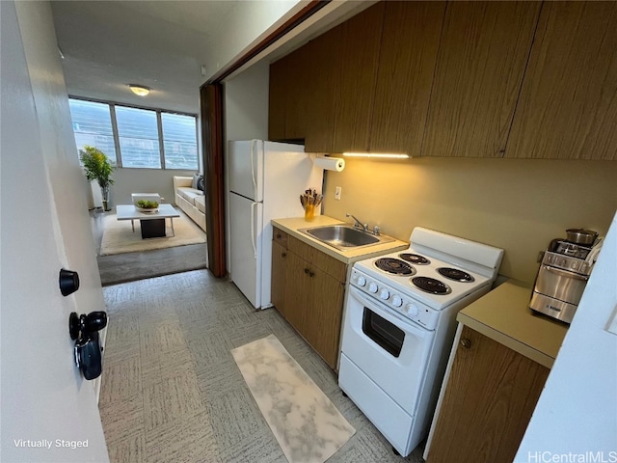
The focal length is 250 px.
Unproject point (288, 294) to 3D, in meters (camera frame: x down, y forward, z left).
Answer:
(0.55, 2.19, 0.17)

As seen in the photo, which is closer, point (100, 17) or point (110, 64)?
point (100, 17)

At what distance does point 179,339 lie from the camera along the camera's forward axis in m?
2.07

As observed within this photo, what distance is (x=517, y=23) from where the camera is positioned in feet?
3.27

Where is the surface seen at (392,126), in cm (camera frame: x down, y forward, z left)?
(-62, 149, -50)

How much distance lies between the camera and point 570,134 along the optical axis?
0.92m

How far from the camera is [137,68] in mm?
3441

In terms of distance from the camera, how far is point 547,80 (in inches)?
37.6

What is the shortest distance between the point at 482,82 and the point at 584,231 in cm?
75

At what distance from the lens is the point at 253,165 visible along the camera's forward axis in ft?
7.05

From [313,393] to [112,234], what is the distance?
14.7 ft

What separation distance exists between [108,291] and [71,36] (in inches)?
101

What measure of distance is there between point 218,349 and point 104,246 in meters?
3.14

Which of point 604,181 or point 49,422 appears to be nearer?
point 49,422

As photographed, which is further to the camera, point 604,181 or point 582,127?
point 604,181

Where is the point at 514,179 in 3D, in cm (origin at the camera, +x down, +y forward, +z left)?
(-27, 133, -108)

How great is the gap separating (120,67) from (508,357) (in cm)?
491

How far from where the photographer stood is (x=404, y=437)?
1.26 metres

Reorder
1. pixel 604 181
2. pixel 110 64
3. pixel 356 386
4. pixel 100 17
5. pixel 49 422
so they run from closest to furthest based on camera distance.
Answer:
pixel 49 422 → pixel 604 181 → pixel 356 386 → pixel 100 17 → pixel 110 64

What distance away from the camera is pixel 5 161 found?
1.43ft

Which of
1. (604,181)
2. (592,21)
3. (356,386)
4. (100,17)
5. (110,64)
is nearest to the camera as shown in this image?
(592,21)

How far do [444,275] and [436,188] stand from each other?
0.59 meters

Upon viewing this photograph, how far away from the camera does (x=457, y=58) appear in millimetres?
1177
